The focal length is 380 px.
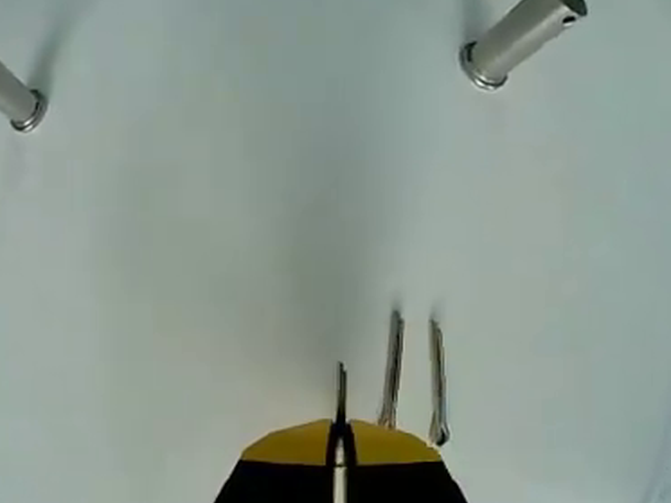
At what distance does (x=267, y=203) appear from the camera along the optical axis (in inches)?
5.20

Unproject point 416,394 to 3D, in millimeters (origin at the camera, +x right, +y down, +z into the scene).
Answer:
(32, 55, 140)

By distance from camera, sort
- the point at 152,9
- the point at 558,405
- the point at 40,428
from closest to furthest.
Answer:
the point at 40,428, the point at 152,9, the point at 558,405

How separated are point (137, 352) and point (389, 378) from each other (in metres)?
0.09

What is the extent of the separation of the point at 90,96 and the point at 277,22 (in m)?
0.08

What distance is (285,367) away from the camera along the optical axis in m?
0.13

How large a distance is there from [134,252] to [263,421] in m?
0.08

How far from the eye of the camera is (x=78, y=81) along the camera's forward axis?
0.387ft

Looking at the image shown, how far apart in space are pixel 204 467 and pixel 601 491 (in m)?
0.24

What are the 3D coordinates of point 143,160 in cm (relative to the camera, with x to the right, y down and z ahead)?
(-6.9, -3.3, 12.3)

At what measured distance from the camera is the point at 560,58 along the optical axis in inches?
6.84

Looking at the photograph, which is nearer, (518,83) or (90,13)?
(90,13)

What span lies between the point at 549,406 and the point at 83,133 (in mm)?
237

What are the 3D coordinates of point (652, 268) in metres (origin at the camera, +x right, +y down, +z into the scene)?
(0.201, 0.010, 0.182)

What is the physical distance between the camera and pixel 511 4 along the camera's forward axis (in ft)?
0.56

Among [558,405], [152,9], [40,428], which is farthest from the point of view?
[558,405]

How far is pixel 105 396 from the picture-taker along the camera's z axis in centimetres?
11.4

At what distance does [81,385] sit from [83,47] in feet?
0.45

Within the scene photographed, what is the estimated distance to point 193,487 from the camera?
118 millimetres

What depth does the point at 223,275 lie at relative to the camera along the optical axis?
0.13 metres

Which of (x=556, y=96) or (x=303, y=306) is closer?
(x=303, y=306)

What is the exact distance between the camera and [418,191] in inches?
5.72

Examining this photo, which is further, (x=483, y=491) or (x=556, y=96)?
(x=556, y=96)
